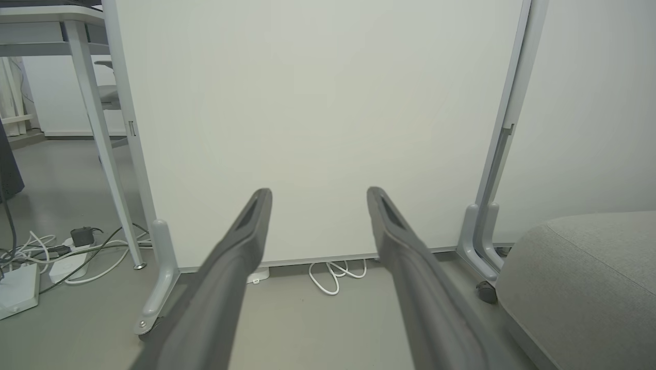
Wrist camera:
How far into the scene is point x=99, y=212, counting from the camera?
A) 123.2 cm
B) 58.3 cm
A
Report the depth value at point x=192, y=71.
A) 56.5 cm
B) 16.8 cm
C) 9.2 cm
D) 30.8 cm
A
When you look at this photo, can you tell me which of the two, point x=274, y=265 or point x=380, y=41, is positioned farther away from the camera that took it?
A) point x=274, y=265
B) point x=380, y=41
A
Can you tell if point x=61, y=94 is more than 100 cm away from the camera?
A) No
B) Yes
B
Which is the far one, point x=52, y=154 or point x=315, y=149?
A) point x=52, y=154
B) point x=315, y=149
A
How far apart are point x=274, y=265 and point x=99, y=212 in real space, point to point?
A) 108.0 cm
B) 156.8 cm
A
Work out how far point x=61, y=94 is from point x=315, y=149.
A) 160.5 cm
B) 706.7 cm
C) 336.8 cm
C
